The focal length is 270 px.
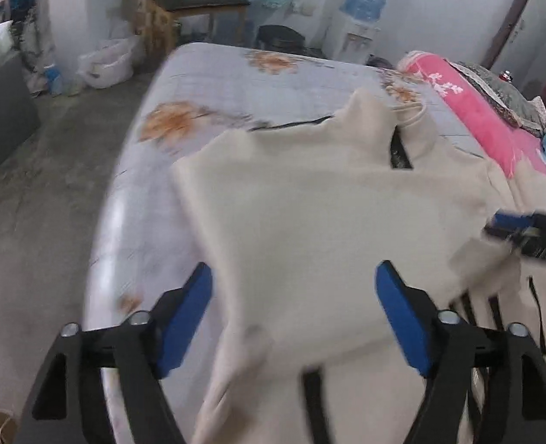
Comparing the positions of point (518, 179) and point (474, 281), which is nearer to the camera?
point (474, 281)

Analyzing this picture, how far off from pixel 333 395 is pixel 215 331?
97 mm

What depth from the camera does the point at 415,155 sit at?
0.322m

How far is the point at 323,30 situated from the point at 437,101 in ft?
4.920

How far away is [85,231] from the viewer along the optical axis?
0.669 metres

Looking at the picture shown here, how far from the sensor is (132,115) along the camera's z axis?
3.121ft

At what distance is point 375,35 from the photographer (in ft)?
4.457

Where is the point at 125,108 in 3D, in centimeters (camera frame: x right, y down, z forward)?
(-66.7, -47.8, 96.7)

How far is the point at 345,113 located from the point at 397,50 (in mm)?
1932

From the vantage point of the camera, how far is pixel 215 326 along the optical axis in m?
0.177

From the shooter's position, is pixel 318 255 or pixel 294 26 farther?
pixel 294 26

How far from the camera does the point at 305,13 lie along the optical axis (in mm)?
1394

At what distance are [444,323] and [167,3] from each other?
1.348 meters

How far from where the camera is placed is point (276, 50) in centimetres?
126.0

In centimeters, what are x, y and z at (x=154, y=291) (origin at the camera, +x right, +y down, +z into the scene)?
(-9.0, 5.4, 18.3)

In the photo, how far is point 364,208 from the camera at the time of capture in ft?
0.851

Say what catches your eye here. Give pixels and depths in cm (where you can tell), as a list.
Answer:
- bed sheet [224, 95]: 33.4 cm
- water dispenser [362, 17]
- wooden chair [193, 4]: 80.9 cm
- cream jacket [328, 225]: 23.9 cm

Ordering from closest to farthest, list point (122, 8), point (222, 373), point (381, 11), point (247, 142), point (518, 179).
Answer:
point (222, 373) → point (247, 142) → point (518, 179) → point (122, 8) → point (381, 11)
